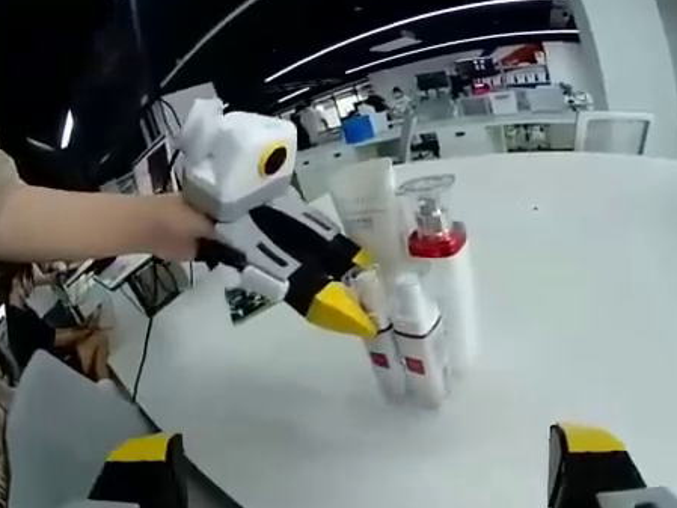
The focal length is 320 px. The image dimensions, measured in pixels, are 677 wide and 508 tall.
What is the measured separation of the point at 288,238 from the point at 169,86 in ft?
17.22

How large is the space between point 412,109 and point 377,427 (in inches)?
207.93

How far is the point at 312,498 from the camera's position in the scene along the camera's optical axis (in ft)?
0.61

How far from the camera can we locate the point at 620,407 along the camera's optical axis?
5.83 inches

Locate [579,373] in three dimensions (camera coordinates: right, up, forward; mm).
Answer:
(203, -95, 196)

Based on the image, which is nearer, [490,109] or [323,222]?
[323,222]

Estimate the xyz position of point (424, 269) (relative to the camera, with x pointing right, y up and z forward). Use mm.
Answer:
(58, -10, 208)

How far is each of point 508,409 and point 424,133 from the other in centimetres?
257.2

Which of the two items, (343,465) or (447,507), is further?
(343,465)

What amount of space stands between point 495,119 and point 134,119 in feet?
8.38

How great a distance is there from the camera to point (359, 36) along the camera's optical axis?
4.37 m

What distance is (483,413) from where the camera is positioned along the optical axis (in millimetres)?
206

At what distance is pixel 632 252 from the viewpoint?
11.67 inches

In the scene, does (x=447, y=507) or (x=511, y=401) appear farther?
(x=511, y=401)

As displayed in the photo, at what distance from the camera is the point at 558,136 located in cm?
343.5

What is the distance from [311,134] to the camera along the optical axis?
14.953 ft

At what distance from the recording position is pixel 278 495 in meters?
0.20

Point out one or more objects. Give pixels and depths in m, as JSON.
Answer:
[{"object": "white worktop", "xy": [611, 324], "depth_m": 0.221}]
